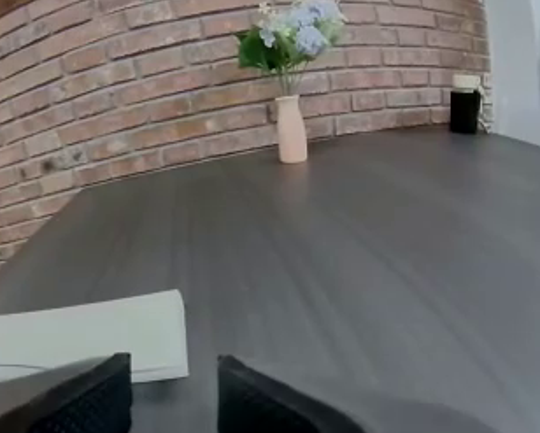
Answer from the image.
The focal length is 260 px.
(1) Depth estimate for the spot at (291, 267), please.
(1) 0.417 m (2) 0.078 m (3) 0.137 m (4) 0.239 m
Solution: 4
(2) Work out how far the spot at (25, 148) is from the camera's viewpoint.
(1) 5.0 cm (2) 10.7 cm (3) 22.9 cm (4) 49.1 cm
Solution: 4
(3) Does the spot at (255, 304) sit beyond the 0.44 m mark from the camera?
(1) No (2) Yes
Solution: 1
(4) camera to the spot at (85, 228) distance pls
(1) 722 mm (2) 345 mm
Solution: 2
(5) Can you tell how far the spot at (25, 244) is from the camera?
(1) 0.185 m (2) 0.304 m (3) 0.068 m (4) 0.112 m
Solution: 2
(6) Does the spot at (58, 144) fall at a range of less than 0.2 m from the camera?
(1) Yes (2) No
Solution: 2
